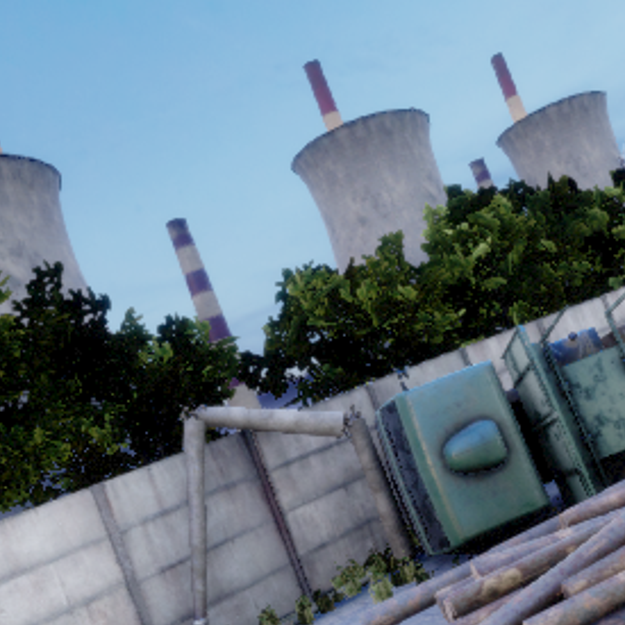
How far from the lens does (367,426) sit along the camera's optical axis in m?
14.5

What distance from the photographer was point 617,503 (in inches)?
362

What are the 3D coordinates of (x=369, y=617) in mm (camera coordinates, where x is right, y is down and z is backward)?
(782, 3965, -9259)

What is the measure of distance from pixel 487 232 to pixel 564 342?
727cm

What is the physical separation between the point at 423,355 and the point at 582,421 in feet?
21.5

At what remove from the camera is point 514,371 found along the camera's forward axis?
13.7 meters

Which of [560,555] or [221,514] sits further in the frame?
[221,514]

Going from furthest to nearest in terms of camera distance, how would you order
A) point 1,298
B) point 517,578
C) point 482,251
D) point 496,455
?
point 482,251, point 1,298, point 496,455, point 517,578

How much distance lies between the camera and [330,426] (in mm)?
14439

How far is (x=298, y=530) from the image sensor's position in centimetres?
1486

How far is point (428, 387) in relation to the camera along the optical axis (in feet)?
40.8

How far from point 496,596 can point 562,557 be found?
94cm

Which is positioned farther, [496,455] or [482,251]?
[482,251]

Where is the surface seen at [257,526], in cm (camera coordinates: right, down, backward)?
(-97, 428, -1467)

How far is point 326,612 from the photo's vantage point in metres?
13.4

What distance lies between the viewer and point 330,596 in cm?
1398

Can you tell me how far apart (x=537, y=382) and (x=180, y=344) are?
12.1 metres

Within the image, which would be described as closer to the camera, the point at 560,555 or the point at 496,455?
the point at 560,555

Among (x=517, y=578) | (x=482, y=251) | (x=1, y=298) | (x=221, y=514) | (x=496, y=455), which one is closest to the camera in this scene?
(x=517, y=578)

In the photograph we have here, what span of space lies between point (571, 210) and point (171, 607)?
71.3 feet

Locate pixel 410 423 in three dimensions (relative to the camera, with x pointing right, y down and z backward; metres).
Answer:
(1.76, 1.96, -12.44)

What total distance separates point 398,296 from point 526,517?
28.9 ft

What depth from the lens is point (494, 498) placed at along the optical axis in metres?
11.7
